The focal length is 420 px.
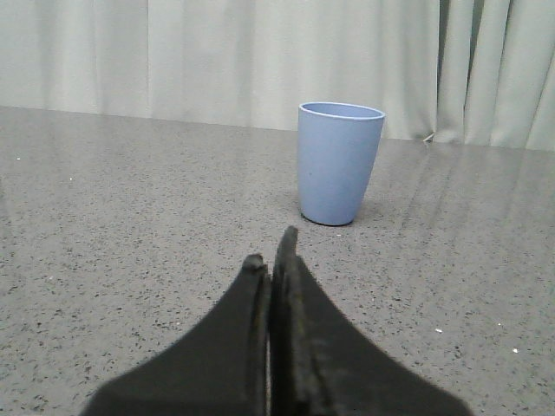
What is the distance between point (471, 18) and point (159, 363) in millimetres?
806

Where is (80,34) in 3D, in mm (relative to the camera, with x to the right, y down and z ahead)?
(-336, -262, 727)

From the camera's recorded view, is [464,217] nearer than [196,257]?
No

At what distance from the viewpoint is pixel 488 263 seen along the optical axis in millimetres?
358

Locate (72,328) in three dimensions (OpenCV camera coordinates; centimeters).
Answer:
(-11.6, 7.9, 24.2)

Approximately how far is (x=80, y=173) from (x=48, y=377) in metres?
0.315

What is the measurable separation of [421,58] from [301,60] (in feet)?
0.680

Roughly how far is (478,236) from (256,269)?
14.17 inches

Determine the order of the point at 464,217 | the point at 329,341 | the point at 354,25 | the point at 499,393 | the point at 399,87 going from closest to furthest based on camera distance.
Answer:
the point at 329,341
the point at 499,393
the point at 464,217
the point at 354,25
the point at 399,87

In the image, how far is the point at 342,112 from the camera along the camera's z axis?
422 mm

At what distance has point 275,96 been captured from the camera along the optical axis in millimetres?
776

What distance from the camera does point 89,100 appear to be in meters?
0.769

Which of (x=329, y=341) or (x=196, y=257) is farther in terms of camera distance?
(x=196, y=257)

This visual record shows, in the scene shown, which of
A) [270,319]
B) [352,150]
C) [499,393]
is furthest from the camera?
[352,150]

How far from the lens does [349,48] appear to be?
740 mm

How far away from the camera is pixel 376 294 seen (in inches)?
11.85

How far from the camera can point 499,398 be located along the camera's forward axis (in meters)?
0.219

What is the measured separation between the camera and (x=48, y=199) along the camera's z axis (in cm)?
40.5

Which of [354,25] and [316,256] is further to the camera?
[354,25]

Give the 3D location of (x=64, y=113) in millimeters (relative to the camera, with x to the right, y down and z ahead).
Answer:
(-378, -132, 759)

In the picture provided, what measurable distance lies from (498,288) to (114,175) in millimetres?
397

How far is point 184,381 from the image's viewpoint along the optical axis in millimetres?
61

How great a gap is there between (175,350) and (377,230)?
35.0 centimetres
